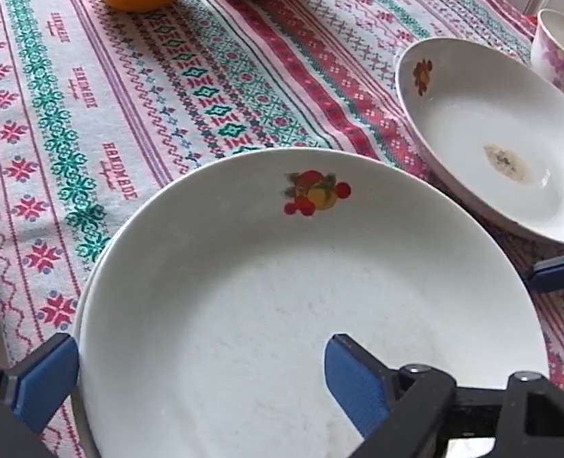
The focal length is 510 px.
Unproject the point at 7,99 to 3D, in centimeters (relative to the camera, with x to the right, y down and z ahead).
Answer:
(-15.4, -7.5, 25.3)

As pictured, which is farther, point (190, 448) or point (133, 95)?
point (133, 95)

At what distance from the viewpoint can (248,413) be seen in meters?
0.17

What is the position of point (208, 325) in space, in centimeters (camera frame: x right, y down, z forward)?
(-2.6, 3.5, 18.1)

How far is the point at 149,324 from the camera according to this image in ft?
0.54

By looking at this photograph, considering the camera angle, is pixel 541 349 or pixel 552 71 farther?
pixel 552 71

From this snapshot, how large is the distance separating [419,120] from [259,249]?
170 mm

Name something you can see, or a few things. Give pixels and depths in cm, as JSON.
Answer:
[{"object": "table", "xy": [142, 92], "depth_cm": 28.0}]

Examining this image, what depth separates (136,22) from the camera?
32.2cm

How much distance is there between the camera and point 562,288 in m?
0.20

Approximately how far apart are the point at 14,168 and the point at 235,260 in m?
0.13

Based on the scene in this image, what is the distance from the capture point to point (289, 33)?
352mm

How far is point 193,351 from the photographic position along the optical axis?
17.2 cm

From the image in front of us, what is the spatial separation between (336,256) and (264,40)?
192 mm

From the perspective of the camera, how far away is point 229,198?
7.77 inches

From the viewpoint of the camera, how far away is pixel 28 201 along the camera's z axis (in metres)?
0.22

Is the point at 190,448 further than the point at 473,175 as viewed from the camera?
No

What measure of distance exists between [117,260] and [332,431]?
9.5cm
